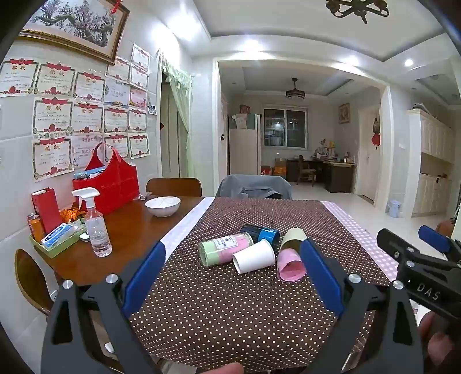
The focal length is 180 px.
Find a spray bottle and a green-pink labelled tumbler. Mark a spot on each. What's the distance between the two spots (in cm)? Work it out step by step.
Spray bottle: pixel (96, 227), depth: about 40.6 cm
Green-pink labelled tumbler: pixel (225, 248), depth: about 41.6 cm
Offset across the image: about 38.6 cm
Depth offset = 41.6 - 40.6 = 1.0 cm
Total distance = sqrt(offset across the image^2 + depth offset^2) = sqrt(38.6^2 + 1.0^2) = 38.6 cm
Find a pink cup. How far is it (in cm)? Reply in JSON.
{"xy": [289, 264], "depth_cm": 36.3}
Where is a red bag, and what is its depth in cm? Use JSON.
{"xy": [112, 181], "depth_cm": 77.8}
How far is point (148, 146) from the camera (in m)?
1.434
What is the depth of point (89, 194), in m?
0.384
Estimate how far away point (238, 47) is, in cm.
194.9
